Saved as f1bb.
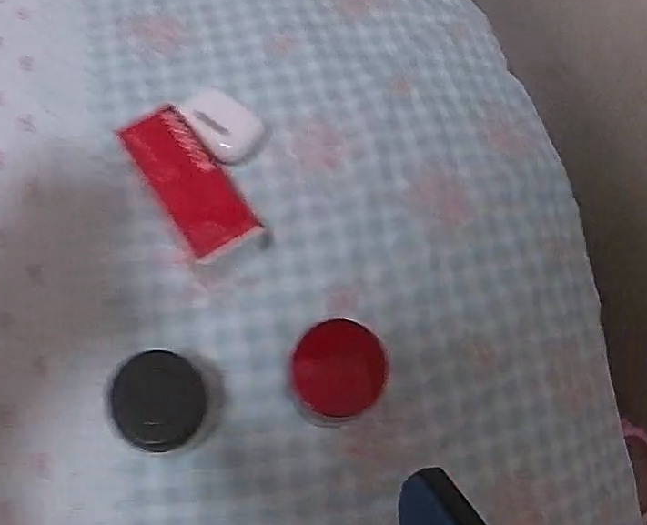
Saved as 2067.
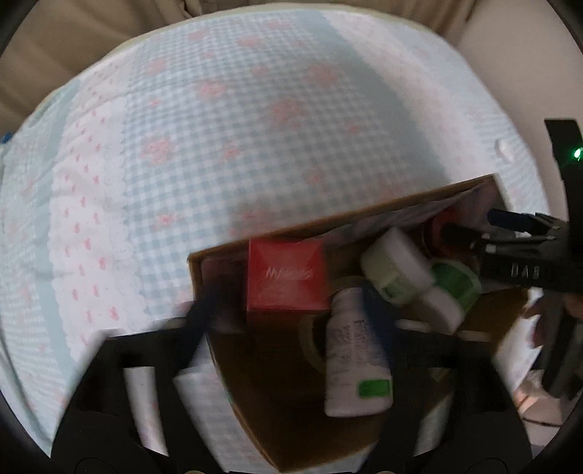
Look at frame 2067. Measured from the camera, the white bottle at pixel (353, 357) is 12 centimetres away.
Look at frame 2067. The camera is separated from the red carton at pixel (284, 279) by 11 centimetres.
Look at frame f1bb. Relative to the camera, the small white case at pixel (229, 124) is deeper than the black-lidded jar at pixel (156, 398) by 9 centimetres.
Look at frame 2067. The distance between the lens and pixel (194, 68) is 25 centimetres.
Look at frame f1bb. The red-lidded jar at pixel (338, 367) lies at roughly 27 centimetres from the camera.
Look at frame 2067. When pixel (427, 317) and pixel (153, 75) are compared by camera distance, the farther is pixel (153, 75).
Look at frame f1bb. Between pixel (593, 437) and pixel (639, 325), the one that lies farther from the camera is pixel (639, 325).
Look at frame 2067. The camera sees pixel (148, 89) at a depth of 24 centimetres.
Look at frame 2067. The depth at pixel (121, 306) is 17 centimetres.
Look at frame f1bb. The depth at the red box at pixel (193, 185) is 30 centimetres.
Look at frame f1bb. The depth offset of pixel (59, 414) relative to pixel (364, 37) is -13 centimetres.
